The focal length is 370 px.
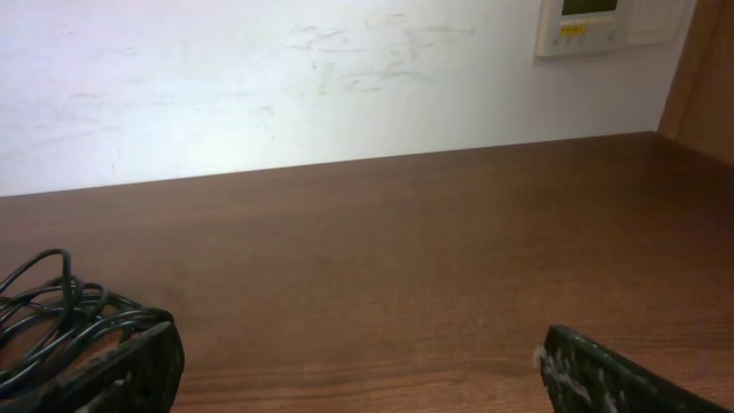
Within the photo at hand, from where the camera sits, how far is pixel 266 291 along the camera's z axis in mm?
362

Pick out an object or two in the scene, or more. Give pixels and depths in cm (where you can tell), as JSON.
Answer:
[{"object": "cables", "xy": [57, 317]}, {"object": "small wall panel", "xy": [591, 25], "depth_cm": 54.0}]

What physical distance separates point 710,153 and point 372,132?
512 mm

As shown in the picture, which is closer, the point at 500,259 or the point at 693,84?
the point at 500,259

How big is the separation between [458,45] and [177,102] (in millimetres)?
429

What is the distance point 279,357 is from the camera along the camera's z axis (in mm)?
294

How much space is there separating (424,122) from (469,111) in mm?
74

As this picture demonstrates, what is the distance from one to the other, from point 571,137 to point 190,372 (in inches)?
25.98

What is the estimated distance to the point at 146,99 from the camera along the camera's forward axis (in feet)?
1.808

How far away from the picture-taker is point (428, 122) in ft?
1.994

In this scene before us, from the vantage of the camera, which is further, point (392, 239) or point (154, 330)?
point (392, 239)

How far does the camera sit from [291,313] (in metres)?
0.334

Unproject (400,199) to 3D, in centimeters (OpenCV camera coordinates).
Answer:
(5.0, -0.9, 50.2)

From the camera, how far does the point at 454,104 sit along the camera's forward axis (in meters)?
0.597

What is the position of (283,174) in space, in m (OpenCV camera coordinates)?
(-0.128, -0.050, 0.597)

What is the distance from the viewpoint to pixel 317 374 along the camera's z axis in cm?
27.9

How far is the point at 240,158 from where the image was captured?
2.003 feet

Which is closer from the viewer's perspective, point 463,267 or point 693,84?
point 463,267
